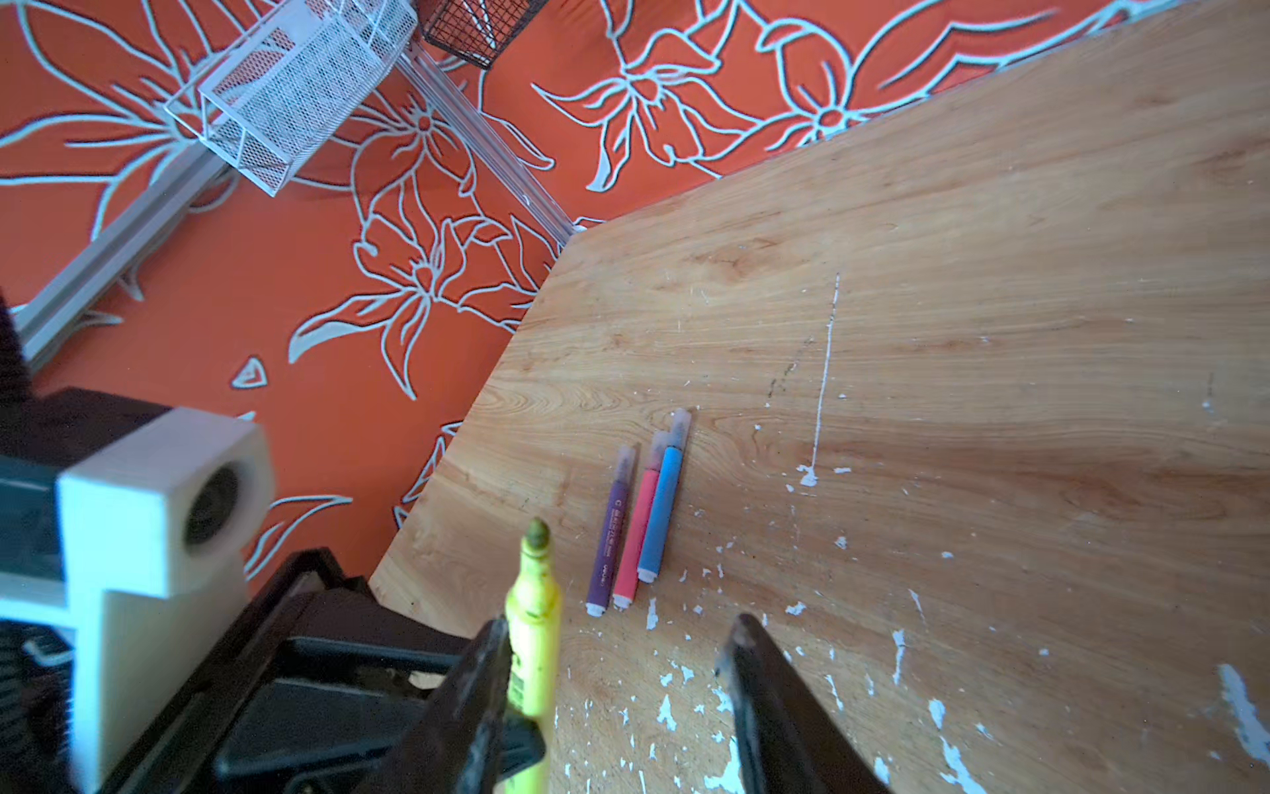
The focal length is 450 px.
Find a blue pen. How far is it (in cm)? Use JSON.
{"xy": [660, 523], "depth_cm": 33.9}
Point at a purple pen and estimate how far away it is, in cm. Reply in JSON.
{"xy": [609, 543], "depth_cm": 36.0}
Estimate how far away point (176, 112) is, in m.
0.526
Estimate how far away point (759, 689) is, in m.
0.075
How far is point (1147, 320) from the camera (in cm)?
22.3
